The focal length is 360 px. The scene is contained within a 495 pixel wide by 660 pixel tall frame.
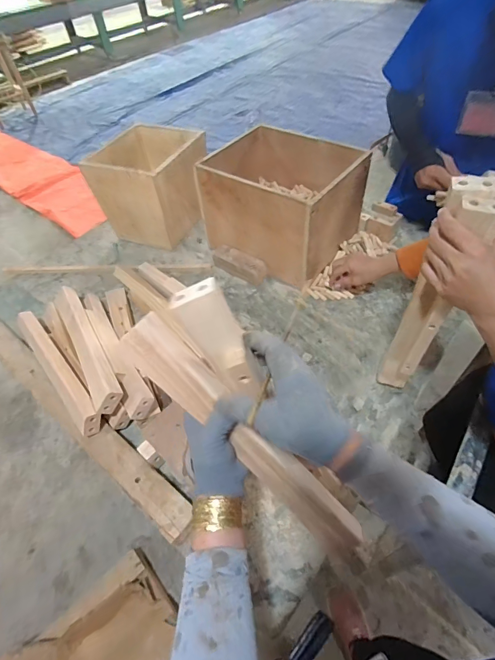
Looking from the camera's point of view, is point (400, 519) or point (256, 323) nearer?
point (400, 519)

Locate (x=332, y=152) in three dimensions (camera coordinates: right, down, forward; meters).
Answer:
(0.205, -0.429, 0.862)

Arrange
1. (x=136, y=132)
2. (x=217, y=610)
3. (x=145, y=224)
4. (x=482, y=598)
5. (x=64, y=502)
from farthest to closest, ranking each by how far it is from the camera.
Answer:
(x=64, y=502) → (x=136, y=132) → (x=145, y=224) → (x=217, y=610) → (x=482, y=598)

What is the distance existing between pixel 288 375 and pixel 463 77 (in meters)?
0.80

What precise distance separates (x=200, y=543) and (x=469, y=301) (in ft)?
1.30

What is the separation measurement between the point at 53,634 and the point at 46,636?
0.02 metres

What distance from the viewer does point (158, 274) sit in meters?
0.88

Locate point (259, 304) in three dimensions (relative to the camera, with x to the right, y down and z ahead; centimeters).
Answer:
(2.8, -6.2, 86.2)

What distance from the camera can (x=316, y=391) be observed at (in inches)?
13.43

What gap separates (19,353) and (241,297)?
51.1 centimetres

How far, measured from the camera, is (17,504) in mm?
1397

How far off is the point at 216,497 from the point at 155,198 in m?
0.74

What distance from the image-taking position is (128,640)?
1040 mm

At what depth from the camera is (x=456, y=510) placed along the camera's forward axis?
1.003 ft

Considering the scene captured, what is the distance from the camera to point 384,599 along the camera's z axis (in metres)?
1.13

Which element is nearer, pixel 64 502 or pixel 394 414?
pixel 394 414

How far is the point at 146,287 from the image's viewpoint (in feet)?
2.88

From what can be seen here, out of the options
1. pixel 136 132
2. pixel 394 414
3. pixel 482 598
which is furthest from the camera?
pixel 136 132

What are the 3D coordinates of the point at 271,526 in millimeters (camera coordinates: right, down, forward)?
(37, 310, 561)

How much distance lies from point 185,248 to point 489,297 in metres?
0.79

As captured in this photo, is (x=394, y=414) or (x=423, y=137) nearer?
(x=394, y=414)

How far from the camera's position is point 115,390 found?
2.008 feet

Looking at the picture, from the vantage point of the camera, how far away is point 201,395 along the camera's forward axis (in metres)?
0.37
